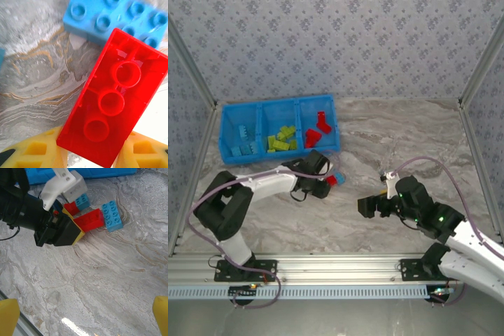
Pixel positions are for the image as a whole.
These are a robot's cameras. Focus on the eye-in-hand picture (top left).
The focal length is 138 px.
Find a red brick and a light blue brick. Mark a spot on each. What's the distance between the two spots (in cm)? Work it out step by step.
Red brick: pixel (113, 101), depth ≈ 7.2 cm
Light blue brick: pixel (113, 19), depth ≈ 8.5 cm
Gap in the image plane ≈ 5.0 cm
Depth gap = 8.5 - 7.2 = 1.3 cm
Total distance = √(gap in the image plane² + depth gap²) = √(5.0² + 1.3²) = 5.2 cm
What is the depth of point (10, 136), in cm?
10.3
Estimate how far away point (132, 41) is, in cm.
6.3
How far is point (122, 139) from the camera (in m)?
0.071
